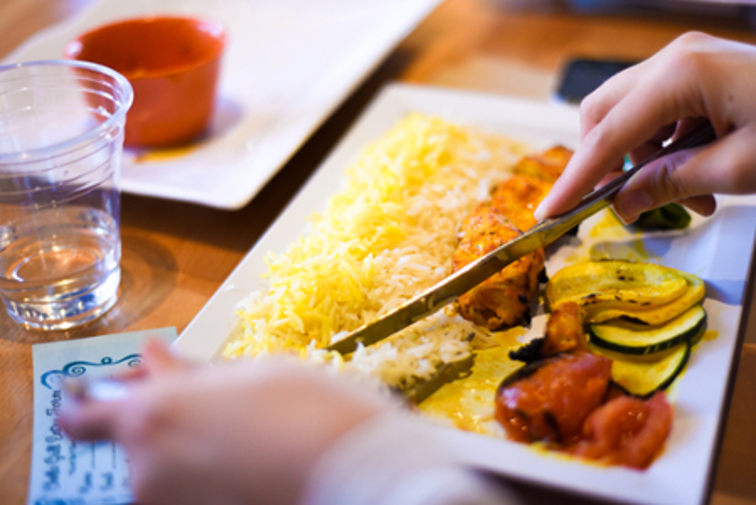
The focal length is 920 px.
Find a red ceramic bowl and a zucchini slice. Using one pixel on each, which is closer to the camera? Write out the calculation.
Red ceramic bowl: at (160, 73), depth: about 50.2 cm
Zucchini slice: at (654, 308), depth: about 38.3 cm
Depths: 38.3 < 50.2
Closer to the camera: zucchini slice
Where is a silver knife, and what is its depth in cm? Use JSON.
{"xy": [505, 255], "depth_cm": 38.4}
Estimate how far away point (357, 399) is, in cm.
27.1
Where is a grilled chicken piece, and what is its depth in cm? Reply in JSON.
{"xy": [504, 283], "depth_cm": 39.5}
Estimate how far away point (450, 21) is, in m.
0.729
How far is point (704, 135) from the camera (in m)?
0.365
